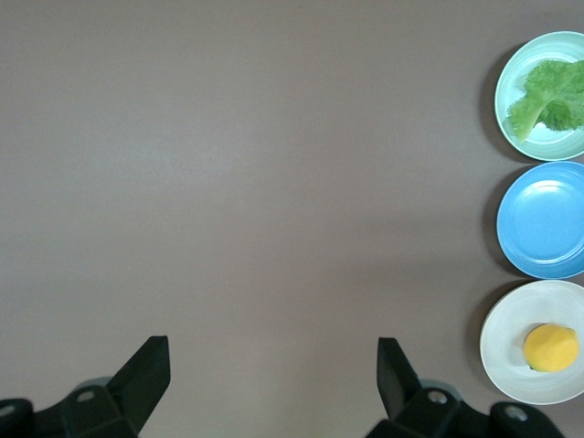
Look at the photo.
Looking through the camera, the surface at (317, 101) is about 58.9 cm away.
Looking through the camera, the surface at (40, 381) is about 65.2 cm away.
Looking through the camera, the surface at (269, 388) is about 64.3 cm away.
